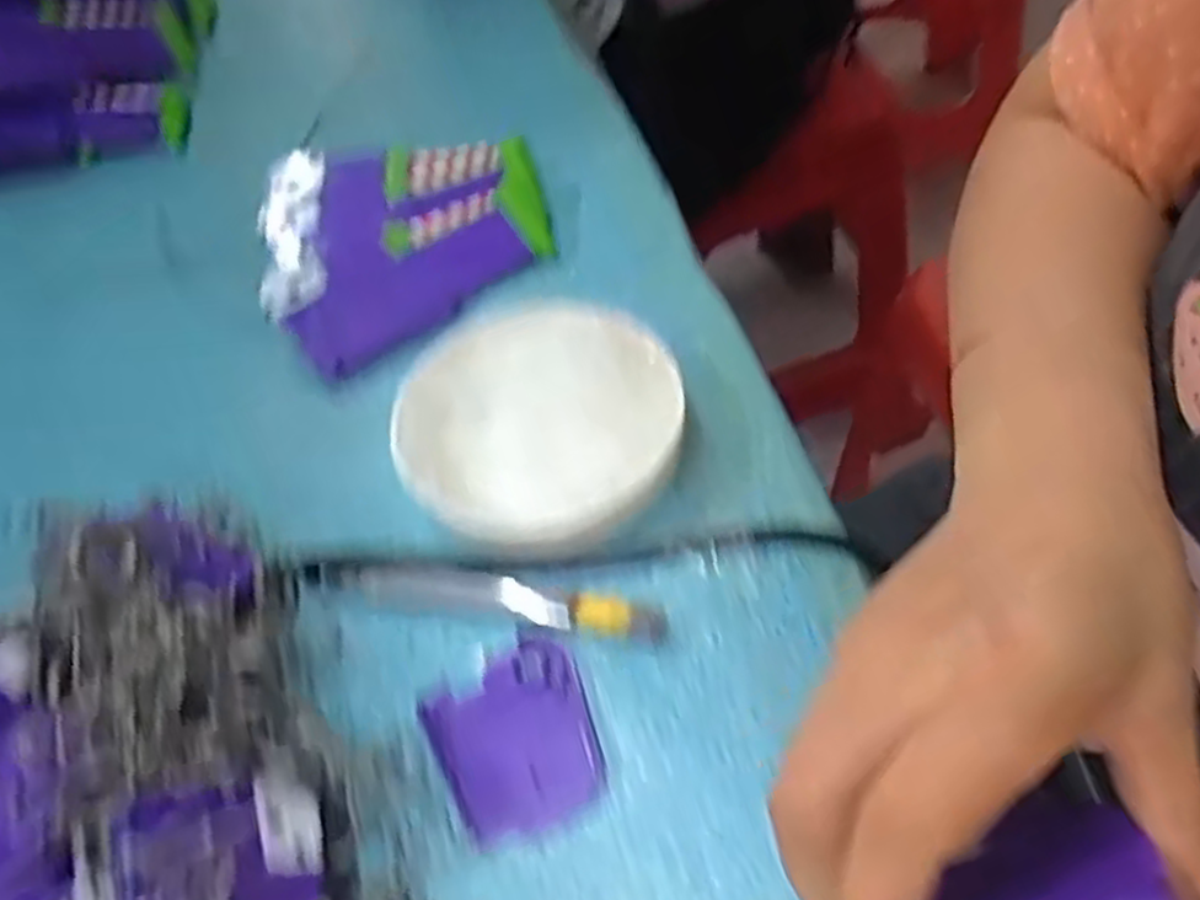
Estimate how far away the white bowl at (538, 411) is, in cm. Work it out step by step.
Edge pixels: (390, 425), (685, 425)
Physical size parallel to the image plane ≈ 11.2 cm
Size in the image = 685 - 390 = 295 px
Focal length ≈ 960 px
Distance from the camera = focal length × physical size / size in the image = 960 × 11.2 / 295 = 36.4 cm
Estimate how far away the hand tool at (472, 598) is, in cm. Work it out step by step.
Edge pixels: (320, 574), (666, 621)
Physical size parallel to the image plane ≈ 12.3 cm
Size in the image = √((666 - 320)² + (621 - 574)²) = 349 px
Distance from the camera = focal length × physical size / size in the image = 960 × 12.3 / 349 = 33.8 cm
